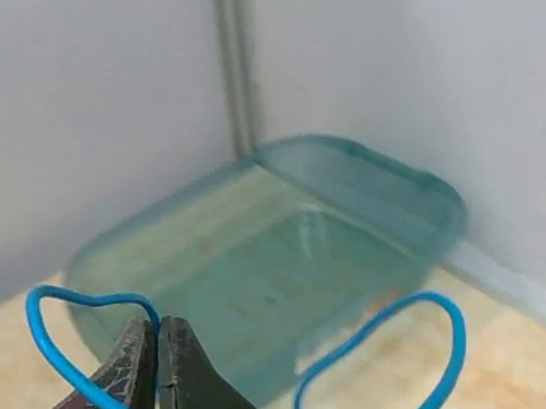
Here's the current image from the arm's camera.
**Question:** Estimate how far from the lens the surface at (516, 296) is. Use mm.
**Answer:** 655 mm

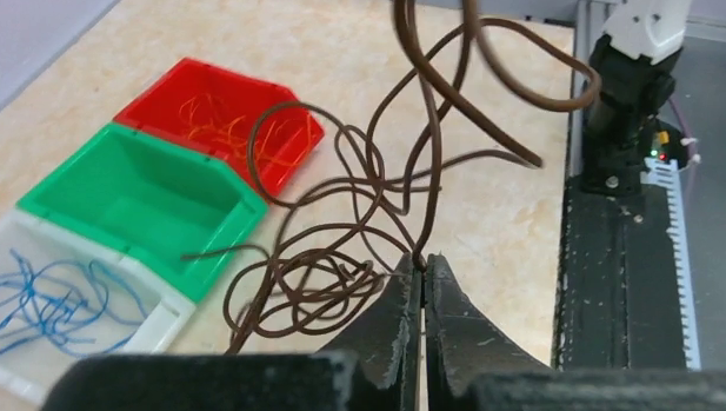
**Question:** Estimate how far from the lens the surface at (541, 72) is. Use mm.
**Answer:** 696 mm

